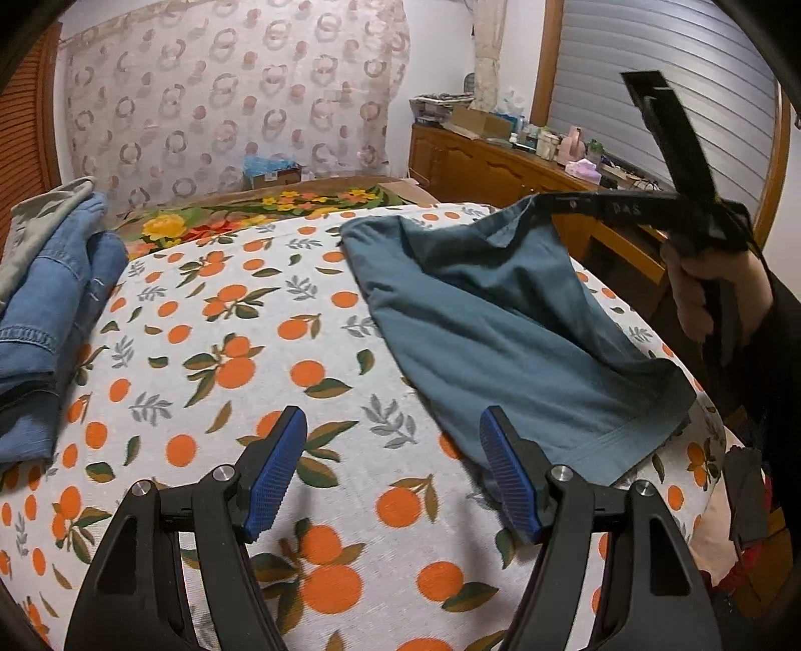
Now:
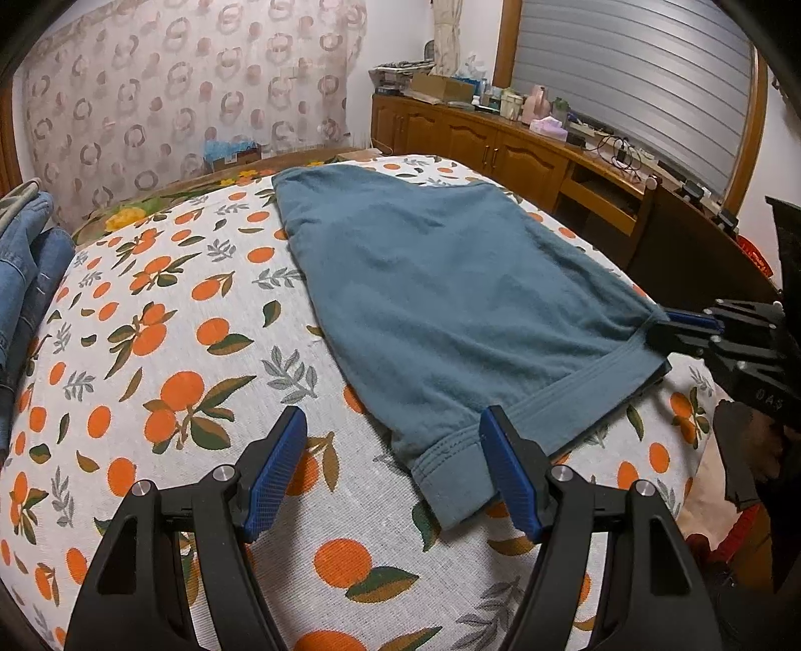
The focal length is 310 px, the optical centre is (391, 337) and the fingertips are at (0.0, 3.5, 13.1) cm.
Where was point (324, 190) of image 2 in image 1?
[397, 238]
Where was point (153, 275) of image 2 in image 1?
[229, 304]
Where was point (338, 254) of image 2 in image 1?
[416, 307]
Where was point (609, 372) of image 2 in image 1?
[641, 428]
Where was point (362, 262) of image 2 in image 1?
[437, 316]
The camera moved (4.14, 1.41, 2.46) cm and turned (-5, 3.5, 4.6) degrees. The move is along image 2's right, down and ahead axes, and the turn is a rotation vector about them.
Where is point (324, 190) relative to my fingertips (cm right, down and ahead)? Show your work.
Match in image 1: (397, 238)
Lens distortion: too large to triangulate
Depth by eye ≈ 25.4 cm
Right of the camera ≈ -6.1 cm
Down from the camera ≈ -13.3 cm
From the fingertips = (right, down, depth) - fingertips = (-6.1, -13.3, 25.4) - (0.0, 3.5, 13.1) = (-6.1, -16.8, 12.3) cm
Between the fingers? no
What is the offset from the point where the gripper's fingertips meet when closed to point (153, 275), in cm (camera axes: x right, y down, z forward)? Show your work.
Match in image 1: (229, 304)
Lens distortion: too large to triangulate
Depth by eye ≈ 18.6 cm
Right of the camera ≈ -18.6 cm
Down from the camera ≈ -4.8 cm
From the fingertips = (right, down, depth) - fingertips = (-18.6, -4.8, 18.6) - (0.0, 3.5, 13.1) = (-18.6, -8.3, 5.5) cm
Between the fingers? no
